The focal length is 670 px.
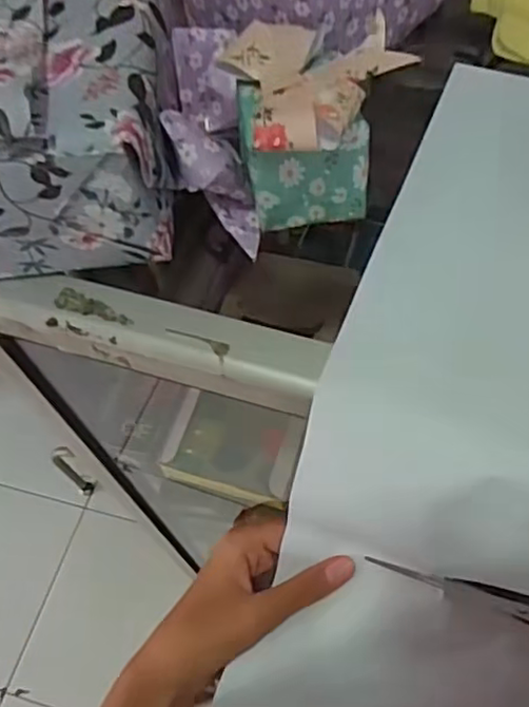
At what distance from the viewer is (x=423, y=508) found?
0.312 metres

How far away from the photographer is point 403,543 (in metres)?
0.312

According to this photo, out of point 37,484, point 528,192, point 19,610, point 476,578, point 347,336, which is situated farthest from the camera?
point 37,484

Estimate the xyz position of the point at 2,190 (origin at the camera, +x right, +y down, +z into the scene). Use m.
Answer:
(-0.115, -0.068, 0.326)

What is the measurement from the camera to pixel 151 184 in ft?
1.092

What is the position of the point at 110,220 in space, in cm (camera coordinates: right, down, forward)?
(-7.2, -6.0, 34.5)

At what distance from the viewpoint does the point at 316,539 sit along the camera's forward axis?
1.089 feet

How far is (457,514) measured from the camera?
1.016ft

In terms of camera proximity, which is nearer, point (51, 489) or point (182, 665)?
point (182, 665)

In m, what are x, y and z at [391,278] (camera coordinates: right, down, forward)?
(0.067, -0.037, 0.355)

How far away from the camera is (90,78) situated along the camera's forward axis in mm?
333

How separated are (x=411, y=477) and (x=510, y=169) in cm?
18.3

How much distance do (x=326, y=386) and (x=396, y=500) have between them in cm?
6.5

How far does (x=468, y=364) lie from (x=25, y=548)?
1.388m

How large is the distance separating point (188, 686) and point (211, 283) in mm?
405

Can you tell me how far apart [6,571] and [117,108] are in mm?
1382

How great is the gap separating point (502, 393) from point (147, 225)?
0.191 m

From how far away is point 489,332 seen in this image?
337 millimetres

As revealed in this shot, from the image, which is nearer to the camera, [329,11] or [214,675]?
[214,675]

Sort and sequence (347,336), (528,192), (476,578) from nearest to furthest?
(476,578) < (347,336) < (528,192)

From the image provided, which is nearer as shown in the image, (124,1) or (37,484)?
(124,1)

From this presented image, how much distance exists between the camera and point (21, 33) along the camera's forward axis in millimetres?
352

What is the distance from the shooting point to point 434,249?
1.196ft
